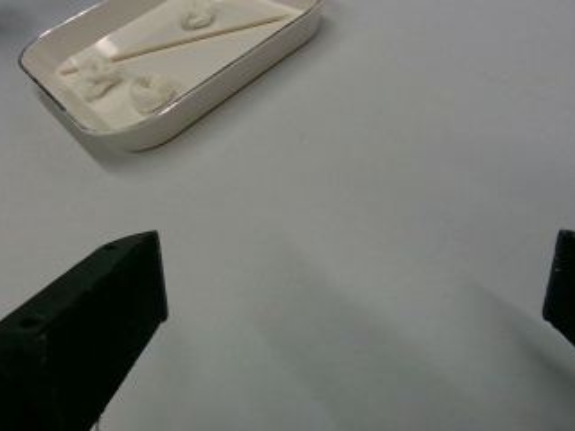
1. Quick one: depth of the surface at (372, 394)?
10.3 cm from the camera.
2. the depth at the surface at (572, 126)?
Roughly 14.0 cm from the viewpoint.
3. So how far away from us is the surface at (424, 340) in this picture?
It's about 10.8 cm away.
